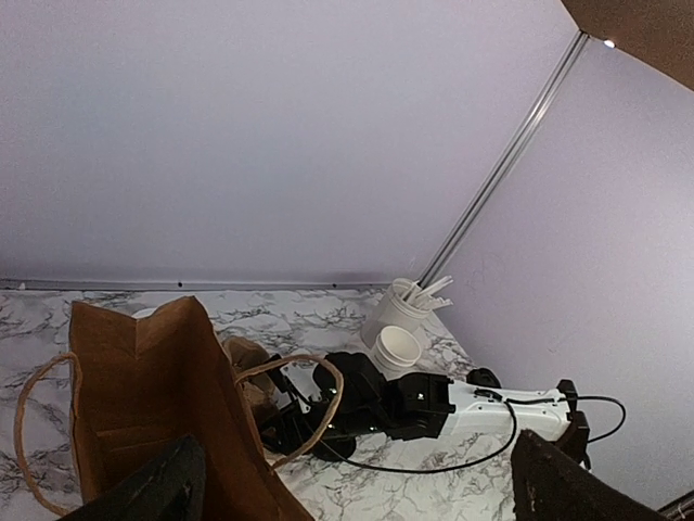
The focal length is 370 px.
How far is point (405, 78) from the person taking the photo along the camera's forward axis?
651 mm

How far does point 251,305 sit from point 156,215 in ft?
0.919

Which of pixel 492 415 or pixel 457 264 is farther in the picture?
pixel 457 264

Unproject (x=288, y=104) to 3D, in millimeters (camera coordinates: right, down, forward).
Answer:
(-112, -281, 584)

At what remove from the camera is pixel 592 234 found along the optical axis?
784 millimetres

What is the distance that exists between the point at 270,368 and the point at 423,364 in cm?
48.8

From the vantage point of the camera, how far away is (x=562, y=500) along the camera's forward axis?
6.2cm

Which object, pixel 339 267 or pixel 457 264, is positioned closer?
pixel 339 267

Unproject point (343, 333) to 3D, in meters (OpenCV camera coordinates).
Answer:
(-0.024, 0.151, 0.830)

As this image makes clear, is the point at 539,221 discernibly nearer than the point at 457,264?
Yes

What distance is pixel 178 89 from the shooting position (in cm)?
47.0

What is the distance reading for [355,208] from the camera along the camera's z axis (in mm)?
838

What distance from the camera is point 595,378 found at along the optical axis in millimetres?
753

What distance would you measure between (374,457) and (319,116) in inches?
24.54

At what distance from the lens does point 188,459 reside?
0.084m

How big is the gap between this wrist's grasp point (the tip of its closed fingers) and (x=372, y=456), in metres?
0.580

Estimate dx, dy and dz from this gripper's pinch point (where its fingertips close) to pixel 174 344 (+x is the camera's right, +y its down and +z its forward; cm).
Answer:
(-16.9, 1.9, 21.7)

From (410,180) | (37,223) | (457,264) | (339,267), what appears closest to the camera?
(37,223)

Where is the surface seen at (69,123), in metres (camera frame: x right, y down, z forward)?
(-0.425, -0.216, 0.405)

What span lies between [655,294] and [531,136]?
0.543m

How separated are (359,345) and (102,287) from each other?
0.567 metres

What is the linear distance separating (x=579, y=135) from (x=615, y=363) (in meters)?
0.589

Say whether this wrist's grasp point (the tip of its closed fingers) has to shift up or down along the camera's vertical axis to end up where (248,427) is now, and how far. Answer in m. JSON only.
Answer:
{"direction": "down", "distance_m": 0.065}

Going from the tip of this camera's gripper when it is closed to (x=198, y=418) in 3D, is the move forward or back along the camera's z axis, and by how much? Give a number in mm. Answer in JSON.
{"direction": "forward", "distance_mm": 239}

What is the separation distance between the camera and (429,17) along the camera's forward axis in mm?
571

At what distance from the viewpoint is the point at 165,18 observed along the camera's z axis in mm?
384

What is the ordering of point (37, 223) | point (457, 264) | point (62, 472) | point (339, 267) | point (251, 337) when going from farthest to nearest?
point (457, 264) → point (339, 267) → point (251, 337) → point (37, 223) → point (62, 472)
